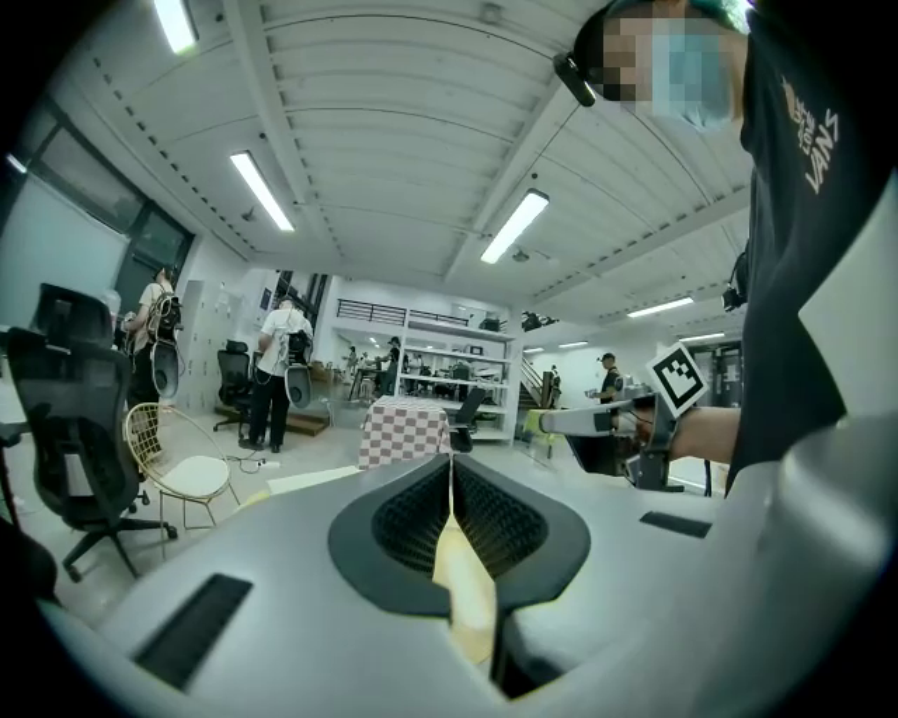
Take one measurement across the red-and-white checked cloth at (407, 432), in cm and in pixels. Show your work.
Physical size ≈ 71.3 cm
Endpoints: (362, 432), (449, 432)
Apparent size = 449 − 362 = 87 px
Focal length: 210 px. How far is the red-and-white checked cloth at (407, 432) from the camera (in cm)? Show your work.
Depth = focal length × physical size / apparent size = 210 × 71.3 / 87 = 172.1 cm
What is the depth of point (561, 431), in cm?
21.7
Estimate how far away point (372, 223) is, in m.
2.562
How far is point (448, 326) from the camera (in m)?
3.336
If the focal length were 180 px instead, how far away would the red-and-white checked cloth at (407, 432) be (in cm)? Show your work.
Depth = focal length × physical size / apparent size = 180 × 71.3 / 87 = 147.5 cm
